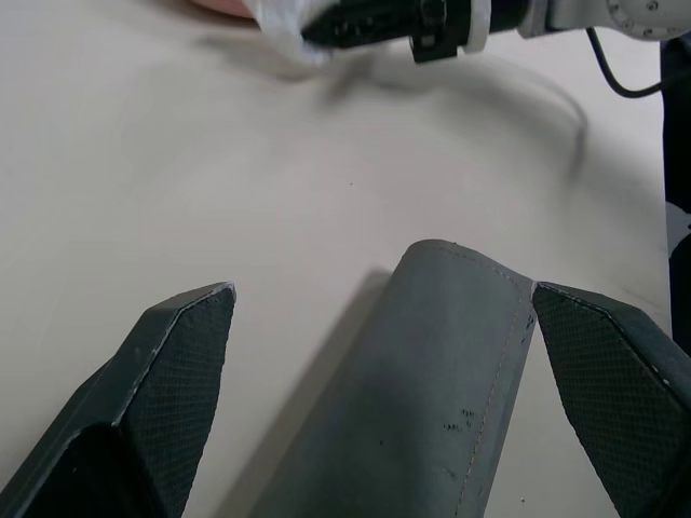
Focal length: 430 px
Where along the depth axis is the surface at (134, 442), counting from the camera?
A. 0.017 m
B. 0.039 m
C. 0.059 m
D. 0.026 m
C
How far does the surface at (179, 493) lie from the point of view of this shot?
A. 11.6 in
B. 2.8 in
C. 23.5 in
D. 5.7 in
B
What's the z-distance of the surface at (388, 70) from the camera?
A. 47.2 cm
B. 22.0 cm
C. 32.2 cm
C
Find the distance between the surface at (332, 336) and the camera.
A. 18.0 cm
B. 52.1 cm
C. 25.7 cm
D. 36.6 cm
A
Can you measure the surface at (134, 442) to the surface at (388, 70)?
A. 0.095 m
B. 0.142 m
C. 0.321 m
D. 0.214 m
C
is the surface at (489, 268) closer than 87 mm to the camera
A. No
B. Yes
A
